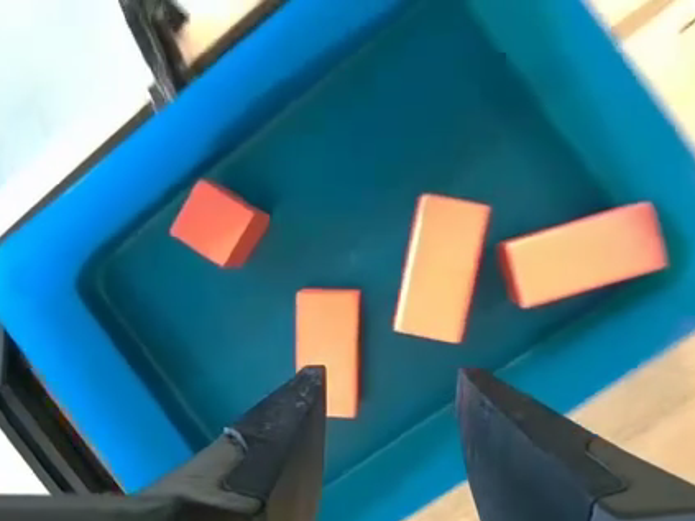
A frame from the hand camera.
**Which way should the end effector shift to line up with the orange-red bar located at (449, 232), left or right?**
right

**Which way should the end effector shift to line up with the orange-red block located at (602, 248), left or right?**
right

**How far away along the pointing direction is the orange-red bar located at (449, 232) from the gripper fingertips in centimetres?**
12.8 centimetres

**How far away from the viewer does the orange-red block located at (602, 248) sit in centimetres?**
22.4 centimetres

**If I want the jaws centered on the orange-red bar located at (449, 232) vertically in the wrist view, how far up or down do I go in centimetres?**
0.5 centimetres up

